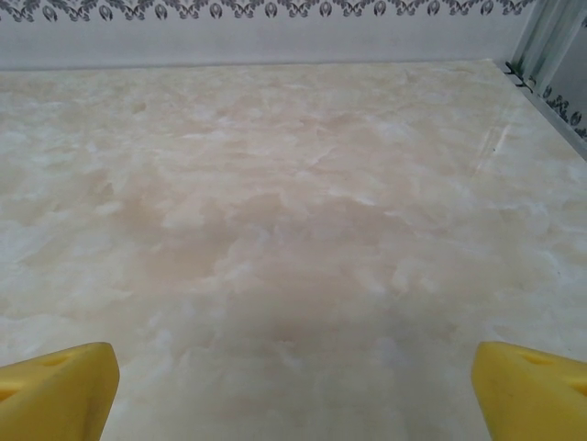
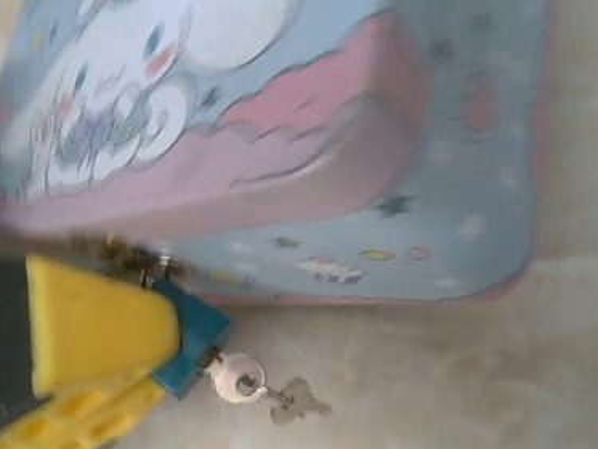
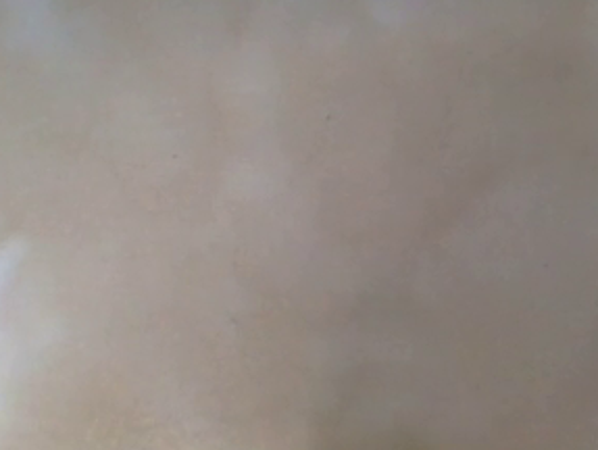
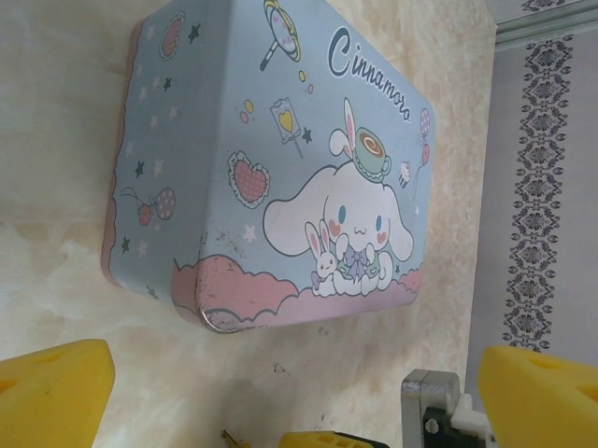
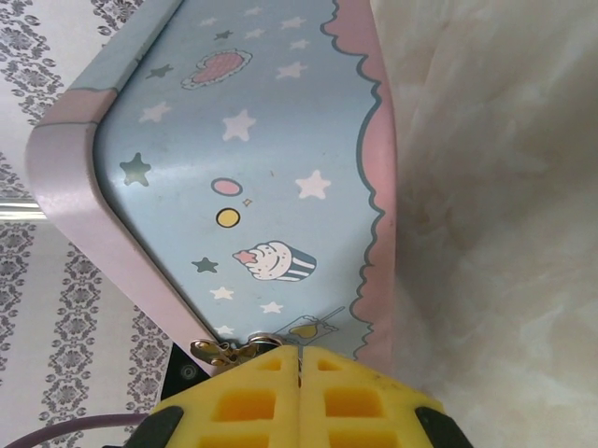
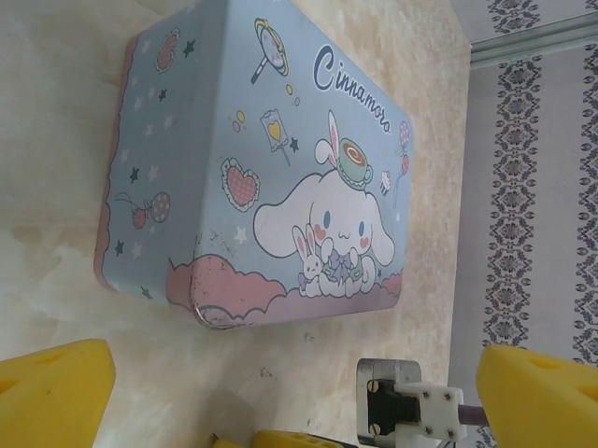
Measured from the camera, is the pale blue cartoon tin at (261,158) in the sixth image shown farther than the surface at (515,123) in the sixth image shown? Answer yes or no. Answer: no
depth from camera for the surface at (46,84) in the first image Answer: The camera is 14.3 inches from the surface at (46,84) in the first image.
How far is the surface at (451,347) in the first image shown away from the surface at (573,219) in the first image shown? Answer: They're about 5.5 inches apart.
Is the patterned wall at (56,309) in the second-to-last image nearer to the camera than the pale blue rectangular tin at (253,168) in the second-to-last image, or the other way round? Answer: Should be the pale blue rectangular tin.
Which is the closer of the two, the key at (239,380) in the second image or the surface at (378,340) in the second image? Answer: The key at (239,380) in the second image.
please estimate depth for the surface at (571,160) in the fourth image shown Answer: 24.3 inches, roughly.
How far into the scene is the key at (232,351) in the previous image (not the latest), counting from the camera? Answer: I'd estimate 4.7 inches.
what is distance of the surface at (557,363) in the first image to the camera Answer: I'd say 3.0 inches.
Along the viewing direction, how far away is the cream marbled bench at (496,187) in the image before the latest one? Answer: Roughly 6.0 inches from the viewpoint.
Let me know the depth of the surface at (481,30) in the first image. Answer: 16.3 inches, roughly.
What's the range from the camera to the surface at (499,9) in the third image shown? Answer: I'd estimate 3.3 inches.
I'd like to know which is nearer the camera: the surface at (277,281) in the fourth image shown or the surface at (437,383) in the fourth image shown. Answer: The closer one is the surface at (277,281) in the fourth image shown.
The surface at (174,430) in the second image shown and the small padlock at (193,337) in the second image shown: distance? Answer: That's roughly 3.4 inches.
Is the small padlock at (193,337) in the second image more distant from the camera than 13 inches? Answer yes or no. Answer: no
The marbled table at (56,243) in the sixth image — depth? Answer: The depth is 5.9 inches.
